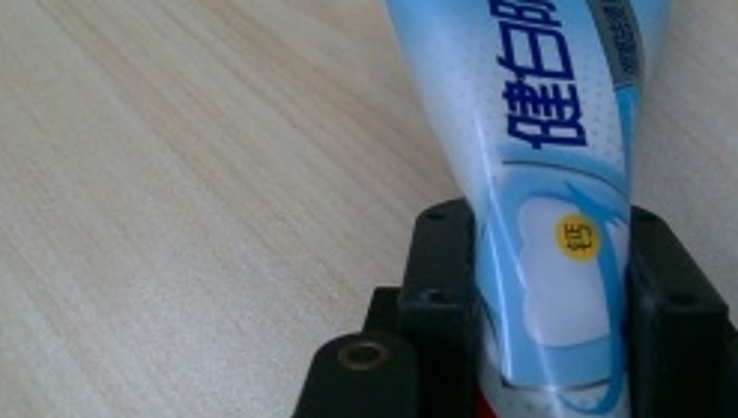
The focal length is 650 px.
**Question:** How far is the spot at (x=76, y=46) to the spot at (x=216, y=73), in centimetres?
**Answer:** About 3.5 cm.

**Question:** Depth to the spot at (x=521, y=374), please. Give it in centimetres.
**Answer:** About 7.4 cm.

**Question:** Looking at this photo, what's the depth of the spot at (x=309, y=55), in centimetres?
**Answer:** About 14.0 cm.

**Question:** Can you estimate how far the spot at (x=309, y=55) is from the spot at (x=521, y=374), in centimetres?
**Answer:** About 8.9 cm.

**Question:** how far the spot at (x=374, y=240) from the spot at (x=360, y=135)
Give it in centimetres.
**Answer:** About 2.2 cm.

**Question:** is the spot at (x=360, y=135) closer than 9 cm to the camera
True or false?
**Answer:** False.

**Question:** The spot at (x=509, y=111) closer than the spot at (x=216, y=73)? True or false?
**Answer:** True.

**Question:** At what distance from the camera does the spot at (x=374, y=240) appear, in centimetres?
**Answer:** About 12.6 cm.

